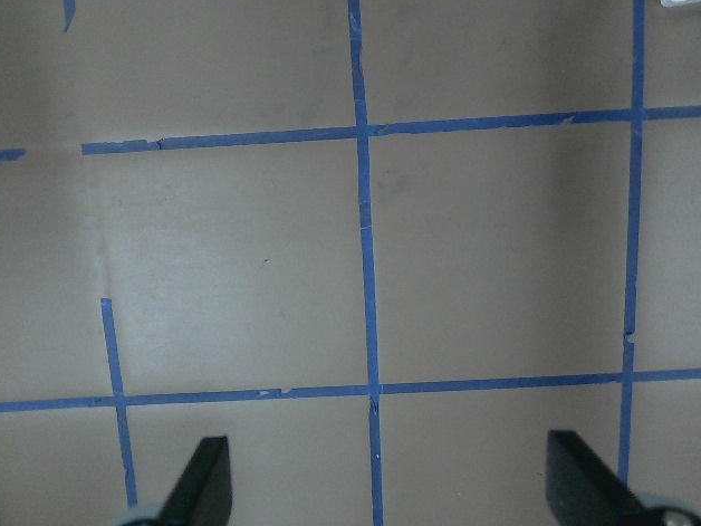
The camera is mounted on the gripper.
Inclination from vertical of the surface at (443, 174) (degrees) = 90
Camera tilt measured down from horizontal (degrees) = 79
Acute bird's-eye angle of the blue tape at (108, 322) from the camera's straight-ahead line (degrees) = 7
